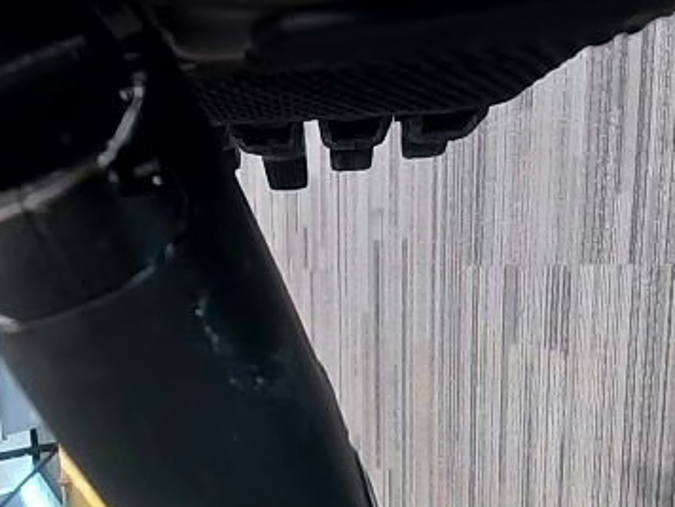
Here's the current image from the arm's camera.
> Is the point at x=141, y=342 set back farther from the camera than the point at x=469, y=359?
no
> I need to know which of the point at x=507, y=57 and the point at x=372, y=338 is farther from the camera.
the point at x=372, y=338
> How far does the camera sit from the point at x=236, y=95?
7.3 centimetres
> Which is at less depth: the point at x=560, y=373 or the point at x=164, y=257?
the point at x=164, y=257
